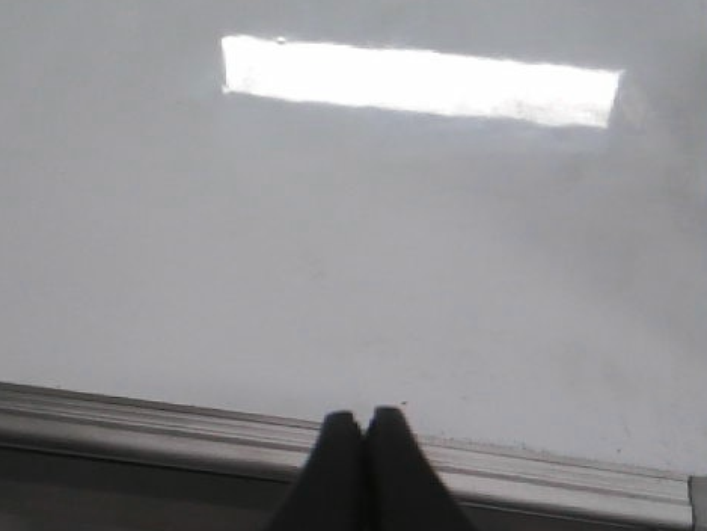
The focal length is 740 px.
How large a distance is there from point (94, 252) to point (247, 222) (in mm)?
60

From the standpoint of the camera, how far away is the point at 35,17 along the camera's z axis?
1.028 ft

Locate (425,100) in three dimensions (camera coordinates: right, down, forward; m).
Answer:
(0.031, -0.070, 0.312)

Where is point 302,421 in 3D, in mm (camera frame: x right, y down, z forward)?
(-19, 58, 273)

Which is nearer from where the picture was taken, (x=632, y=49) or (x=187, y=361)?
(x=187, y=361)

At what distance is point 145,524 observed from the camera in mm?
315

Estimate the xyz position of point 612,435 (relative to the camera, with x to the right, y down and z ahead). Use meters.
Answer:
(0.097, 0.064, 0.277)

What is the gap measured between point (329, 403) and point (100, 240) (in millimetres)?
109

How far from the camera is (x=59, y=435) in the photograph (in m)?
0.268

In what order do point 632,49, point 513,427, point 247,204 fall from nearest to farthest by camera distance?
1. point 513,427
2. point 247,204
3. point 632,49

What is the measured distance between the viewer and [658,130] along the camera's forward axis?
12.22 inches

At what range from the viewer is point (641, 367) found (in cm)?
28.4

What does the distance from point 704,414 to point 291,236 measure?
0.172 metres

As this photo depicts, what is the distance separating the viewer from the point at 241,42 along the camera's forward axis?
315mm

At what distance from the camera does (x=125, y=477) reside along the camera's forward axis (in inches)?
11.15

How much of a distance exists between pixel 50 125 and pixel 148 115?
0.039 meters

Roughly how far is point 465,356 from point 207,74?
0.515ft

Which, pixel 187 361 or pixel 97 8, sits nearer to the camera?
pixel 187 361

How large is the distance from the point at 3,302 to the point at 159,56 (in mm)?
117

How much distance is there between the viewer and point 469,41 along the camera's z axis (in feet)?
1.047

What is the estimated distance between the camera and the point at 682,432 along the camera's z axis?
0.911ft

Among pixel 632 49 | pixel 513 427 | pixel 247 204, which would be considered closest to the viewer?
pixel 513 427

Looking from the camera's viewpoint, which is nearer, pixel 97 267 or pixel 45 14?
pixel 97 267
